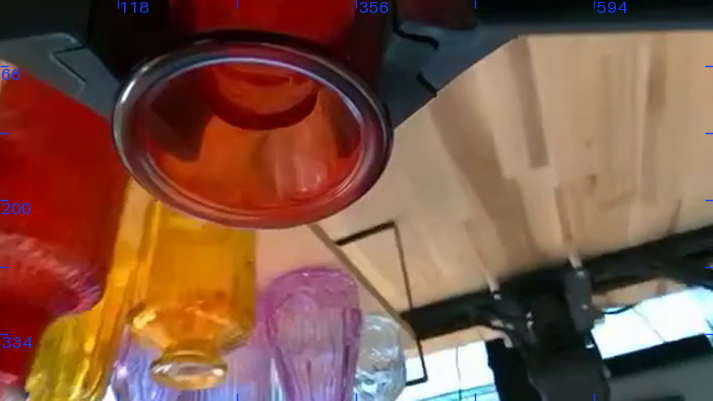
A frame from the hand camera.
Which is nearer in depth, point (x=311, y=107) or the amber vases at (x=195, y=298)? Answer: point (x=311, y=107)
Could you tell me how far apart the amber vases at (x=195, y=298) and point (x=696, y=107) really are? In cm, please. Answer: 47.5
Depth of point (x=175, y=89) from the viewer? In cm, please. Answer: 8.3
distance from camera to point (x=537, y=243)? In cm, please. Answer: 62.5
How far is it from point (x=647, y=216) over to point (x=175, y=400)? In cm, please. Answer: 56.0
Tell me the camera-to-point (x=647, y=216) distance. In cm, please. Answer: 60.5
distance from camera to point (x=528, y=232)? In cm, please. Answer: 60.2
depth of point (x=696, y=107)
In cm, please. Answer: 47.1
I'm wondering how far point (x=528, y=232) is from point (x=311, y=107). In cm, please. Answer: 55.3
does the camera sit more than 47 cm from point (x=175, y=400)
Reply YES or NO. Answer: NO.
